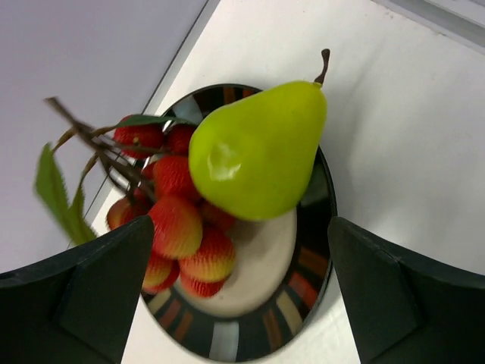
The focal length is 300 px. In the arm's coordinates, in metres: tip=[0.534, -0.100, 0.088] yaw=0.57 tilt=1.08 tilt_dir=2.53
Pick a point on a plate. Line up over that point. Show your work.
Plate: pixel (310, 267)
Going straight down, the gripper lands at: (284, 220)
Error right in the image ~ 0.008 m
Error up in the image ~ -0.031 m
Image right, in the arm's axes = (cos(yaw), sin(yaw)) = (cos(0.57), sin(0.57)) = (0.842, 0.540)
Image up, in the arm's axes = (-sin(yaw), cos(yaw)) = (-0.540, 0.842)
Move = error right * image right + error up * image up = 0.008 * (0.842, 0.540) + (-0.031) * (-0.540, 0.842) = (0.023, -0.022) m
Target = tip + move = (0.534, -0.100) + (0.023, -0.022) = (0.557, -0.122) m
Length of the move = sqrt(0.023**2 + (-0.022)**2) = 0.032 m
Lined up before moving (within 0.02 m)? 0.032 >= 0.02, so no
